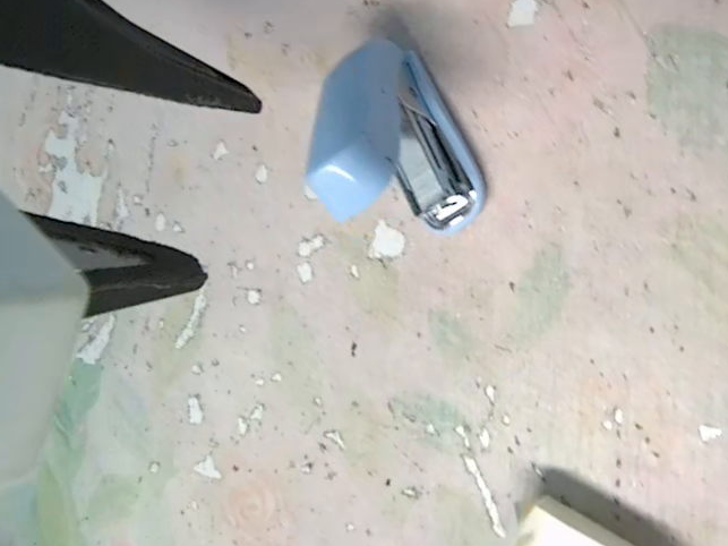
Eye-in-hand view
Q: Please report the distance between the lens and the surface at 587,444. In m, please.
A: Looks like 0.252 m.
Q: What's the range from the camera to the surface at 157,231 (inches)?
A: Depth: 14.4 in.
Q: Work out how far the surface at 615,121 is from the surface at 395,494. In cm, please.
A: Looks like 16.0 cm.
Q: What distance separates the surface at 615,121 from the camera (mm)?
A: The camera is 223 mm from the surface at 615,121.
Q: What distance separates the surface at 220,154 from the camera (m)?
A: Estimated at 0.332 m.
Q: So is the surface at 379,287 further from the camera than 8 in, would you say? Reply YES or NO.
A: YES.
